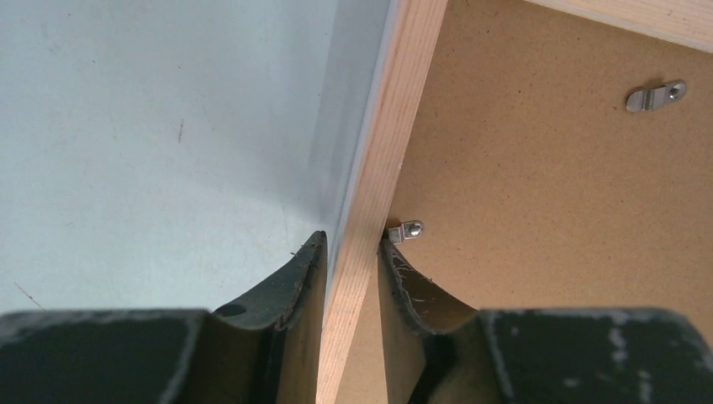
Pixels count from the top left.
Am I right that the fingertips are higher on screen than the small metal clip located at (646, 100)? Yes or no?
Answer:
No.
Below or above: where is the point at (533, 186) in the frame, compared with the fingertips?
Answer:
Above.
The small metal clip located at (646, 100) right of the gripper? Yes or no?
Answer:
yes
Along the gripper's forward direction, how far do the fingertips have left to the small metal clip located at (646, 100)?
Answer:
1.5 inches.
